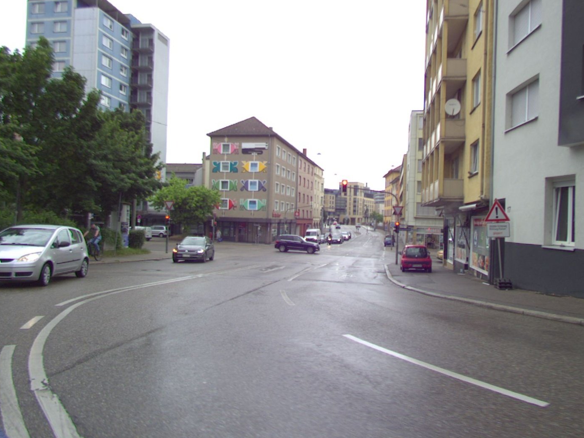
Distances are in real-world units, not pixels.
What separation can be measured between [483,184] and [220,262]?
600 inches

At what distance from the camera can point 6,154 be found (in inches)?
686

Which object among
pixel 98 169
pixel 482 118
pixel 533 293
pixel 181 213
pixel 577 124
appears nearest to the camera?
pixel 577 124

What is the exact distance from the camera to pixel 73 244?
12.1 meters

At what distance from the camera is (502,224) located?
548 inches

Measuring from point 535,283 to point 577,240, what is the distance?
1.93 meters

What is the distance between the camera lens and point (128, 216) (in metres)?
30.4

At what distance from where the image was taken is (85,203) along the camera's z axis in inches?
939

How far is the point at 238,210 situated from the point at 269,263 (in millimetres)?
39133

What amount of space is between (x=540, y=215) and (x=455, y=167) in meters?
11.9

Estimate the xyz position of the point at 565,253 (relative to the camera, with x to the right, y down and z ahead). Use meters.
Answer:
(7.65, 0.95, 11.42)

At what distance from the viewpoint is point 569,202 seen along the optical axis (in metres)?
12.2

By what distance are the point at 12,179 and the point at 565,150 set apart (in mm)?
21737

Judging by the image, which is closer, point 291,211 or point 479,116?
point 479,116

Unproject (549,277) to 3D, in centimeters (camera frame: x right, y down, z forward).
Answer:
(757, 167, 1202)

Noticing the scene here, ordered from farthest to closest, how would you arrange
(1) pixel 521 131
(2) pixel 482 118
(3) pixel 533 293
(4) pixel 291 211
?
1. (4) pixel 291 211
2. (2) pixel 482 118
3. (1) pixel 521 131
4. (3) pixel 533 293

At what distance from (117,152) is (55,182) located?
5.47 metres

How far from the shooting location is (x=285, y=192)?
6962 cm

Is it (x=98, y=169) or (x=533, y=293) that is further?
(x=98, y=169)

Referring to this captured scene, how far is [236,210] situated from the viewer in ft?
209

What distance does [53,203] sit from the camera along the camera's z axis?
78.9 feet

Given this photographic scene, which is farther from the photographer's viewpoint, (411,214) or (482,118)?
(411,214)

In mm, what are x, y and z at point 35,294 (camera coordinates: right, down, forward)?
(-5810, 1644, 9883)
